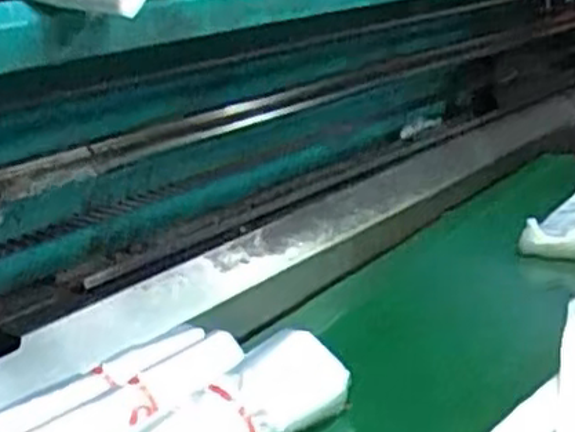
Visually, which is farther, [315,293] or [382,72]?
[382,72]

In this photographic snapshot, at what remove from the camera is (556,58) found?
142.4 centimetres

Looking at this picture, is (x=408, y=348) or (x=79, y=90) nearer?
(x=79, y=90)

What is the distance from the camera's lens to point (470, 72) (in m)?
1.122

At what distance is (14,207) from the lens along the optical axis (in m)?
0.642

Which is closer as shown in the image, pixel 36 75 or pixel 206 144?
pixel 36 75

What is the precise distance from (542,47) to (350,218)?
582mm

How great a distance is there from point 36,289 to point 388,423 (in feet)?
1.052

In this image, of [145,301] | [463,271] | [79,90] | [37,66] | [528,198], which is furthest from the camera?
[528,198]

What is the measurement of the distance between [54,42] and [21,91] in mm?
42

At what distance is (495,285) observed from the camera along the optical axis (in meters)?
0.965

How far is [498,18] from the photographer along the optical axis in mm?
1219

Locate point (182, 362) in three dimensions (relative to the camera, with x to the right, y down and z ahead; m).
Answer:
(-0.080, 0.112, 0.674)

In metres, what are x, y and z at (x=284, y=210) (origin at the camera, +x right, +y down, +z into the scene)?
(-0.004, -0.006, 0.949)

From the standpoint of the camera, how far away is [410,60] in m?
1.070

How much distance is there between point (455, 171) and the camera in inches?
45.27

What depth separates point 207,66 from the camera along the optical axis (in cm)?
81.2

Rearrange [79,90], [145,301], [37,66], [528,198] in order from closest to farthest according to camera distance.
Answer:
[37,66] → [79,90] → [145,301] → [528,198]

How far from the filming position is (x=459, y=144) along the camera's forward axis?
47.57 inches

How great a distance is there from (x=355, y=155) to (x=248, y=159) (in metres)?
0.204

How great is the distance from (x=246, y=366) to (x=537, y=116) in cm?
86.1

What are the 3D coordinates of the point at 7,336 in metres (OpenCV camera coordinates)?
(-0.219, 0.094, 0.681)

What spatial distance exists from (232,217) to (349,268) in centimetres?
14.1
